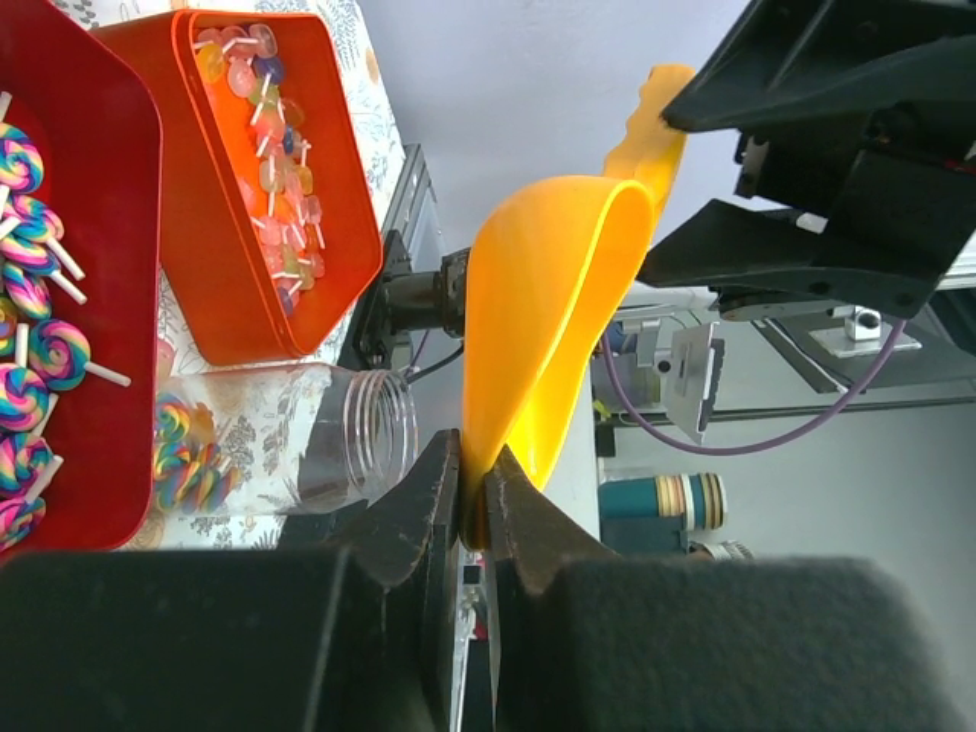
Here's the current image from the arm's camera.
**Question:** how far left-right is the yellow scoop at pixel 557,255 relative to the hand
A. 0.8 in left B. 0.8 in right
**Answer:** B

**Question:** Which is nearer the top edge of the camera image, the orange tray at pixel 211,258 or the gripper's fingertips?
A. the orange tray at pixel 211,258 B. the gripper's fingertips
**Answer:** A

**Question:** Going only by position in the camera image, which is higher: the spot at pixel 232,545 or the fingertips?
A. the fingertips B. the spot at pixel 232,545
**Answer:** A

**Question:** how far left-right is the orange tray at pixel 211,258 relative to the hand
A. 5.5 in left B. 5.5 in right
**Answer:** A

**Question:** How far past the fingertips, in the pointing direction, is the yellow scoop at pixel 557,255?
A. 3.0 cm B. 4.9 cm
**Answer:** A

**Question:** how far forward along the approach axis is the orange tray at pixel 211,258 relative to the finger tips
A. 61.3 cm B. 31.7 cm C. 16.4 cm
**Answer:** C

